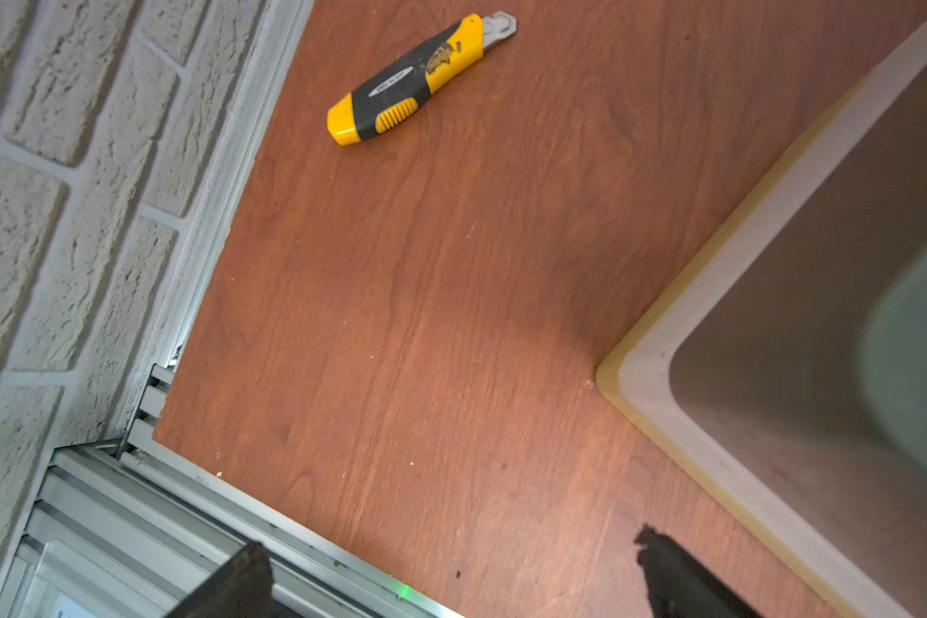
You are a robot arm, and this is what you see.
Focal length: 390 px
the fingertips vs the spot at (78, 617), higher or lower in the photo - higher
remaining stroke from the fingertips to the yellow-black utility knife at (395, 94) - 268 millimetres
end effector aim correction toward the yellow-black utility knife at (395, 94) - left by 49 millimetres, up by 107 millimetres
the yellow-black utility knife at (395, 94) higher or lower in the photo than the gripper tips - higher
